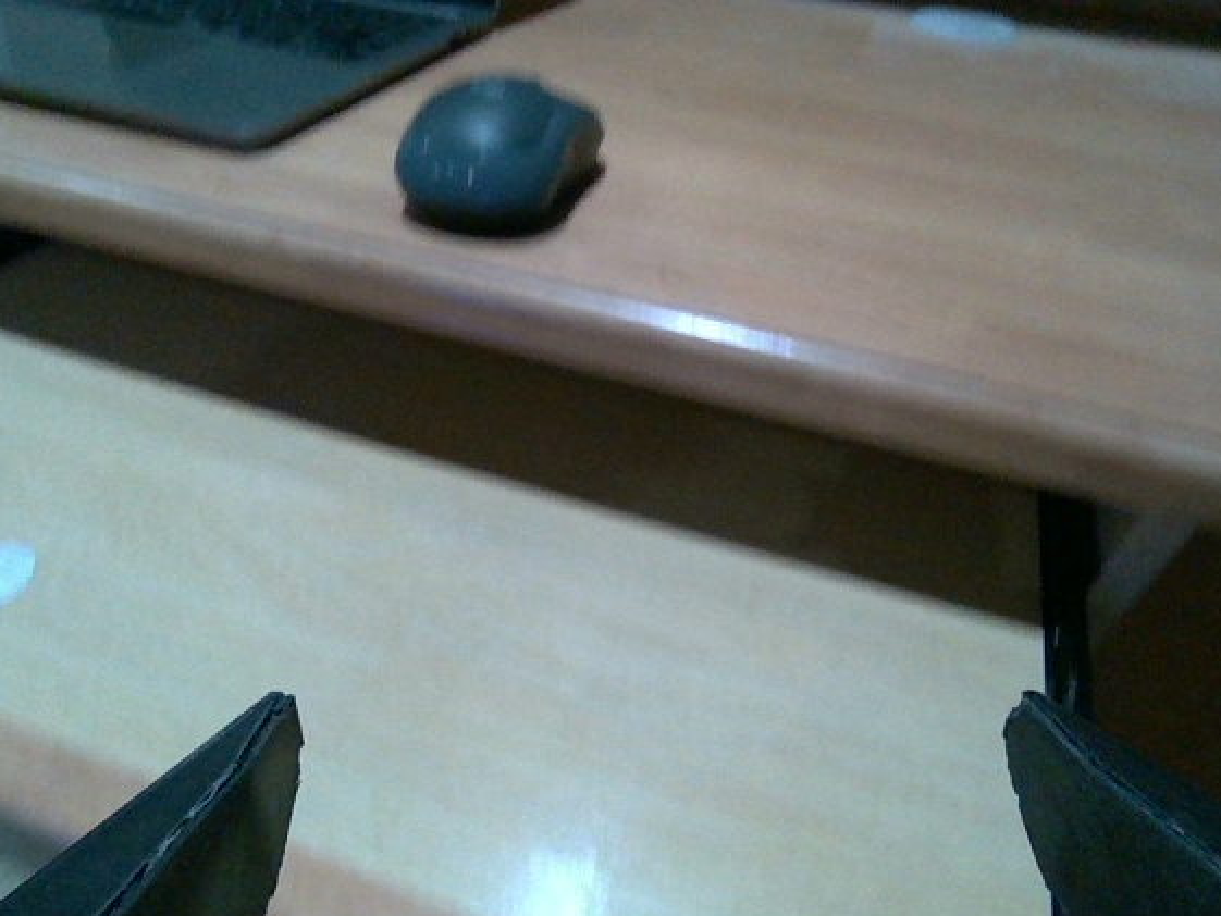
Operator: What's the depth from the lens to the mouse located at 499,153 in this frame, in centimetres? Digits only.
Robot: 29.9
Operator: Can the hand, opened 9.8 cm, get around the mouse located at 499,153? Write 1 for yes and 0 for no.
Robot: 1
